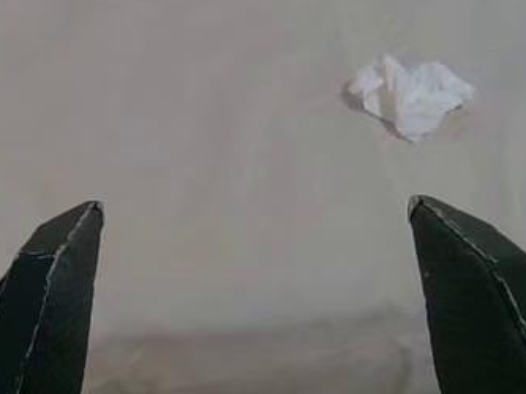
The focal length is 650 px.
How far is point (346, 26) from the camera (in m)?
0.431
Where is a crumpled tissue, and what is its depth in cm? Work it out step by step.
Position in the image: (408, 94)
Endpoints: (368, 64), (445, 116)
Span in pixels = √((445 - 368)² + (116 - 64)²) = 93 px
Actual span ≈ 5.7 cm
Depth = focal length · actual span / span in pixels = 650 · 5.7 / 93 = 39.8 cm
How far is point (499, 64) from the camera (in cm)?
40.6
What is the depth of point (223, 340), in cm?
31.2
